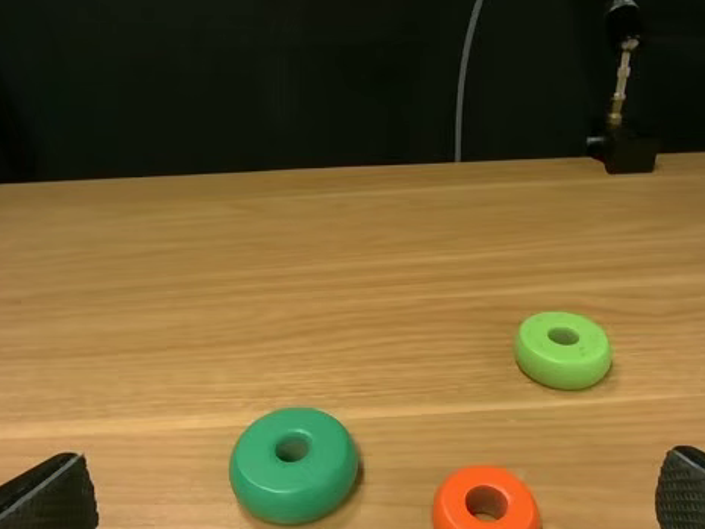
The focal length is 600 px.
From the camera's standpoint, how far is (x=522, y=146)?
0.72m

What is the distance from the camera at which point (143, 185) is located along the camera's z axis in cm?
59.7

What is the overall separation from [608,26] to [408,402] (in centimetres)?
45.1

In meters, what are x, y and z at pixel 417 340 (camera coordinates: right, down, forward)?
(0.040, 0.046, 0.362)

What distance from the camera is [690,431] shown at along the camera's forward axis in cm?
28.7

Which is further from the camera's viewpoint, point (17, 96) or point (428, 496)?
point (17, 96)

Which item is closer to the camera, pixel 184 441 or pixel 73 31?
pixel 184 441

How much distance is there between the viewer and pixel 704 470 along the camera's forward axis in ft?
0.23

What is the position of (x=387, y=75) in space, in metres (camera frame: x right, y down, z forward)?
(0.040, -0.215, 0.673)

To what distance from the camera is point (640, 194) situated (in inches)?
20.80

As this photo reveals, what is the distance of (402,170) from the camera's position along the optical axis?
0.60 meters

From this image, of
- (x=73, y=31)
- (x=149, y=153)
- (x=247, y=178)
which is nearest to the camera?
(x=247, y=178)

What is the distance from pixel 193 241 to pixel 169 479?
24.4 cm

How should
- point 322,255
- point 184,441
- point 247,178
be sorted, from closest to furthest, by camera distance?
point 184,441 → point 322,255 → point 247,178

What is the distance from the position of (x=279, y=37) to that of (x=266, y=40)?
0.051ft

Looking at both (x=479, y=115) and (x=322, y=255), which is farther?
(x=479, y=115)

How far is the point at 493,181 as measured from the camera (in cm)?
57.0

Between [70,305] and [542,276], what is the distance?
33.0 cm

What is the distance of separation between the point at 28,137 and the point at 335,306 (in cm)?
51.9

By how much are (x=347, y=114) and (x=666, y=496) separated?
2.144 feet

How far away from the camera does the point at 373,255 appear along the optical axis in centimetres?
45.4

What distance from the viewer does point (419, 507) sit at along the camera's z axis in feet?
0.85

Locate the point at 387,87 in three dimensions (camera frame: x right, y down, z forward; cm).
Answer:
(4.0, -20.3, 68.0)
